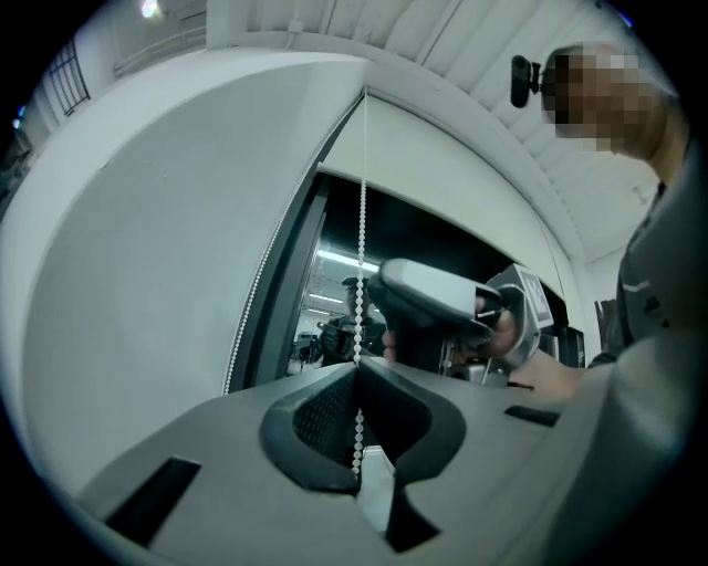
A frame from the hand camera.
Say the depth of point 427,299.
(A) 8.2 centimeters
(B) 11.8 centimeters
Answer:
(B)
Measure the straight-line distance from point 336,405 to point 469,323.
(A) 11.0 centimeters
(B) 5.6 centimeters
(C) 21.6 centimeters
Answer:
(A)
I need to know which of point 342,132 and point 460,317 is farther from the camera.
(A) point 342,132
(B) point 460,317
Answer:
(A)
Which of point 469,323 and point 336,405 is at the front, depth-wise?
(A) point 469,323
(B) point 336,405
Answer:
(B)
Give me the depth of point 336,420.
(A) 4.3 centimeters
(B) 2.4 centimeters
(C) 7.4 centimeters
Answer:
(C)
